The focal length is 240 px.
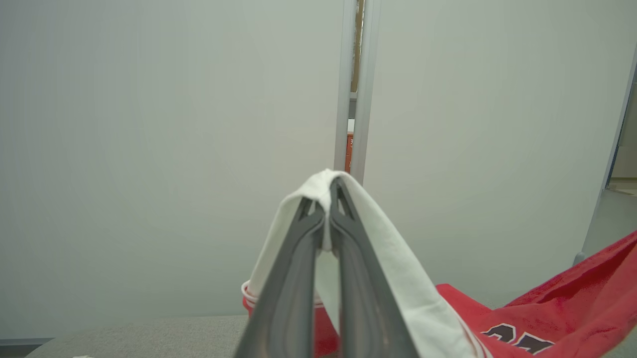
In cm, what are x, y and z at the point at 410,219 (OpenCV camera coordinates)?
(27.1, 14.2, 71.2)

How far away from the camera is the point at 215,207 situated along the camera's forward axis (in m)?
0.626

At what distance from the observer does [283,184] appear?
2.113 feet

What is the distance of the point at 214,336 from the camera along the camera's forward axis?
0.359m

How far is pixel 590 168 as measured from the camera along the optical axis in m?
0.790

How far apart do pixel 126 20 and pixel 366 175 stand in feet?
2.179

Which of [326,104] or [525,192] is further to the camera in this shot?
[525,192]

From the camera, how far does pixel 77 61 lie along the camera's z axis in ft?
1.669

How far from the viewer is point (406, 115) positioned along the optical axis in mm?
646

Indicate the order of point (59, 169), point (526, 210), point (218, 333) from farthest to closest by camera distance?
point (526, 210) > point (59, 169) > point (218, 333)

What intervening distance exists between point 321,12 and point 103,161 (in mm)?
624

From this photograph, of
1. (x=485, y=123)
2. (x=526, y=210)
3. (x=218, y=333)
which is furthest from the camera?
(x=526, y=210)

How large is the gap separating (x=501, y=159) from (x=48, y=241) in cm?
125.4

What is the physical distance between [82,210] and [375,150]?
2.456ft

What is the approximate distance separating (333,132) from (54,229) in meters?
0.737

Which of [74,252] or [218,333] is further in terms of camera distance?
[74,252]

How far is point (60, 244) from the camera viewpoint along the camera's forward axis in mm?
577

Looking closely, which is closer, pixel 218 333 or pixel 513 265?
pixel 218 333

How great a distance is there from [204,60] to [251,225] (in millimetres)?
421

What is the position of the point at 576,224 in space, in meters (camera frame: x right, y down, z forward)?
(0.928, 0.194, 0.830)

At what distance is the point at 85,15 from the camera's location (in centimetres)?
49.3

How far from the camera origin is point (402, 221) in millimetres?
709

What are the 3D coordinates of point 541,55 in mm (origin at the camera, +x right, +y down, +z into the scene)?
(645, -334, 674)
